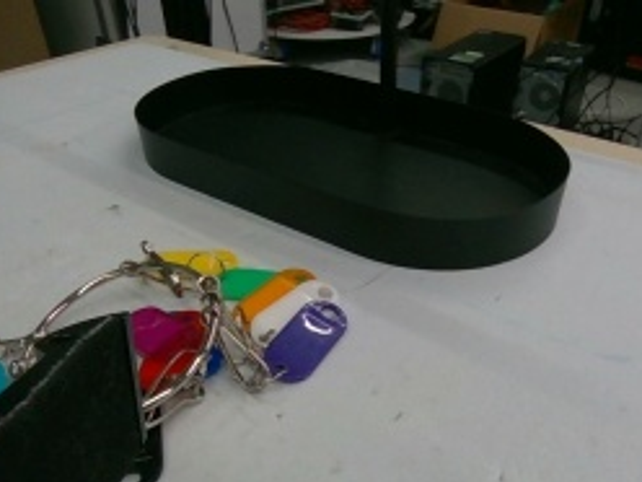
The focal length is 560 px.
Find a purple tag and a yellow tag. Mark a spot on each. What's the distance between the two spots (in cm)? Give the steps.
Purple tag: at (298, 345), depth ~ 23.2 cm
Yellow tag: at (208, 263), depth ~ 27.9 cm
Difference in the image plane ~ 6.2 cm
Depth difference = 27.9 - 23.2 = 4.7 cm
Straight-line distance = sqrt(difference in the image plane**2 + depth difference**2) = sqrt(6.2**2 + 4.7**2) = 7.8 cm
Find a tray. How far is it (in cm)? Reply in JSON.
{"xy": [412, 177], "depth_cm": 36.1}
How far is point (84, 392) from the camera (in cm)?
7.6
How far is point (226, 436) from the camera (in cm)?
20.4
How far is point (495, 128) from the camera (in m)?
0.372
